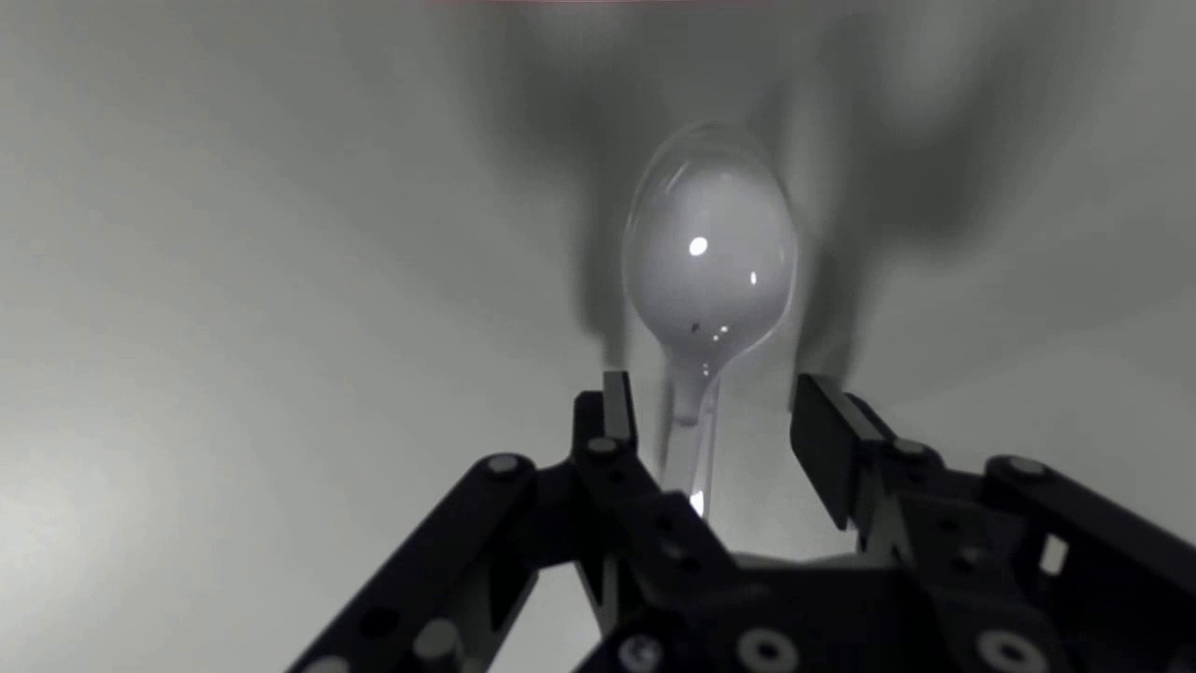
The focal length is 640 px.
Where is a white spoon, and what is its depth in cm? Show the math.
Location: (712, 232)
Opposite edges: (630, 298), (769, 333)
Apparent size = sqrt((769 - 630)**2 + (333 - 298)**2) = 143 px
Real size ~ 3.7 cm
Distance = focal length * real size / apparent size = 640 * 3.7 / 143 = 16.6 cm
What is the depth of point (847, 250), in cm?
15.4
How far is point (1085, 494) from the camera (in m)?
0.11
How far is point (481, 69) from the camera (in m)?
0.15
